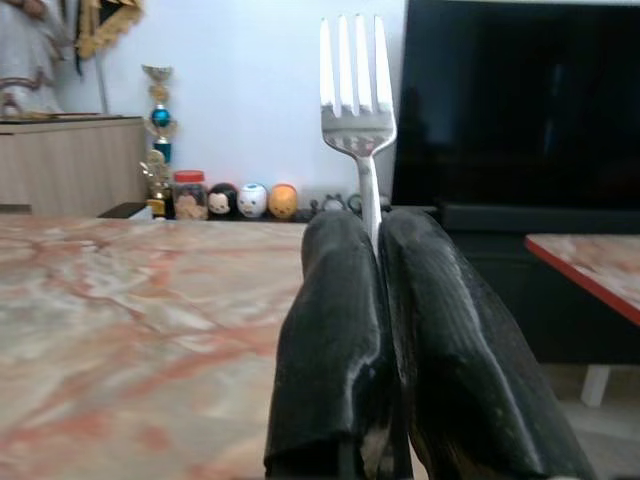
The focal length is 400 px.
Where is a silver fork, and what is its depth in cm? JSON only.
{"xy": [358, 132], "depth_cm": 12.1}
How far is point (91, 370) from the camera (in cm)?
33.8
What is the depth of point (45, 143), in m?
0.88
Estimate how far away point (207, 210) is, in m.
1.37
